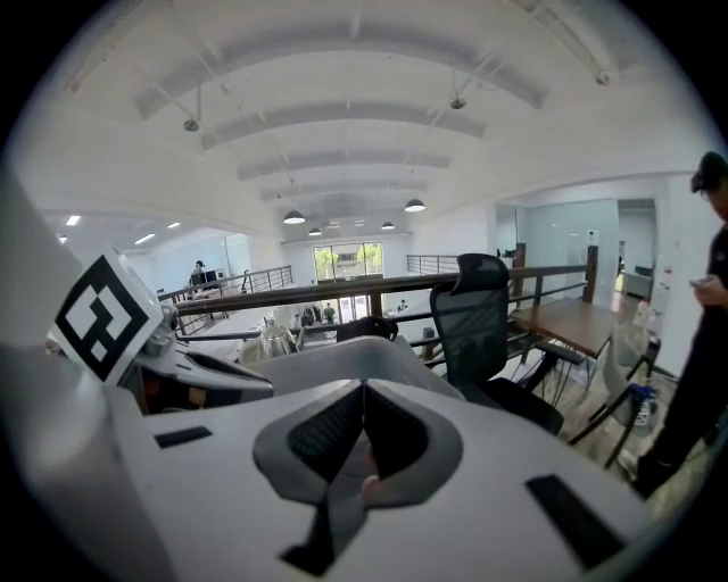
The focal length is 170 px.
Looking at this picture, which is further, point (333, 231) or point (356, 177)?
point (333, 231)

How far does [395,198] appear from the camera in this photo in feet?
18.09

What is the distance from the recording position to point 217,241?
4.25 meters

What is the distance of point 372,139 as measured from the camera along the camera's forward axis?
2.90 meters

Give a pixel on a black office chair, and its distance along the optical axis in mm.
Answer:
(479, 318), 713 mm

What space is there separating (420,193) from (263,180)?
489.3 cm

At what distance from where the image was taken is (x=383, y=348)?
0.34 m

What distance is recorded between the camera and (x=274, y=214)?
534.5 centimetres

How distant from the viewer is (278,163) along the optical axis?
314.3 centimetres

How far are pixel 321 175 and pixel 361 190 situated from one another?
1.26 m

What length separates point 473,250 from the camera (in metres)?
3.87

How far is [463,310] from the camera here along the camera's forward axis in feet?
2.28

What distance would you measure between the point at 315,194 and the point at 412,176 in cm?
290.3

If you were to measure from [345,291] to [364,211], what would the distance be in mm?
6111

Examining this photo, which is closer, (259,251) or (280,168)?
(280,168)

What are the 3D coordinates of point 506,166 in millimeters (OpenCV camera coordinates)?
(2663, -2395, 2252)

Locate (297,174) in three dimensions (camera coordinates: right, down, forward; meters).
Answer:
(-1.743, -3.019, 3.696)

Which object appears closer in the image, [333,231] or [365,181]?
[365,181]
